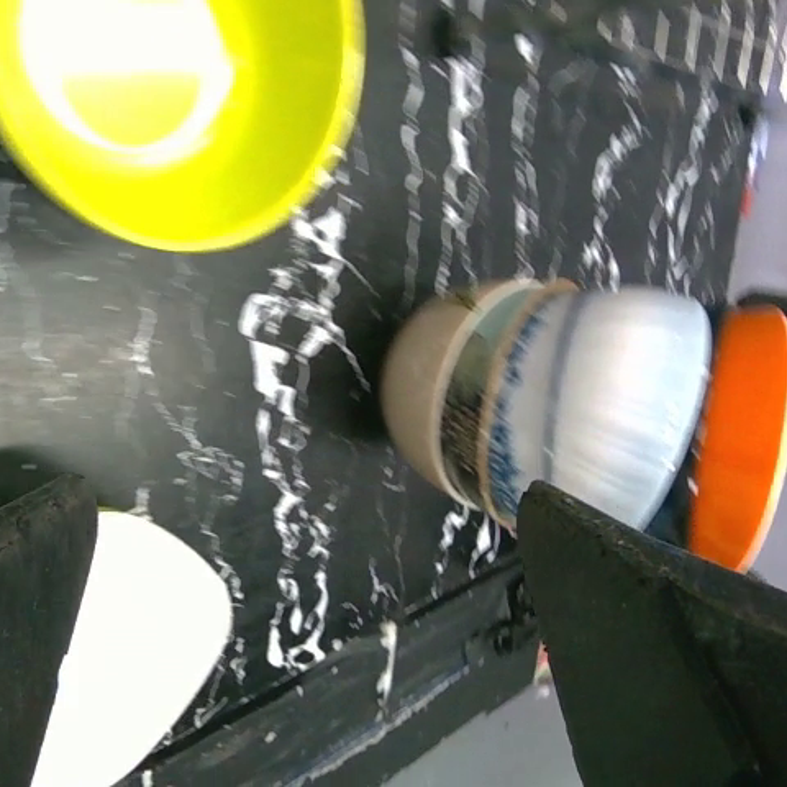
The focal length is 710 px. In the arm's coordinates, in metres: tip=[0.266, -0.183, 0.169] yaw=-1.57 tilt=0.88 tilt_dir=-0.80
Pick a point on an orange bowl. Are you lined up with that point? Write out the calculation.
Orange bowl: pixel (750, 402)
Where the gripper would land if lowered vertically: (35, 352)
Offset right in the image ≈ 0.195 m
Offset up in the image ≈ -0.017 m
Image right, in the arm's axes = (cos(yaw), sin(yaw)) = (cos(-1.57), sin(-1.57)) = (0.001, -1.000)
Image up, in the arm's axes = (-sin(yaw), cos(yaw)) = (1.000, 0.001)
Move = offset right * image right + offset up * image up = 0.195 * (0.001, -1.000) + (-0.017) * (1.000, 0.001) = (-0.017, -0.195) m
Target = tip + move = (0.266, -0.183) + (-0.017, -0.195) = (0.249, -0.378) m
Length of the move = sqrt((-0.017)^2 + (-0.195)^2) = 0.196 m
Lined up (within 0.02 m)? 0.196 >= 0.02, so no
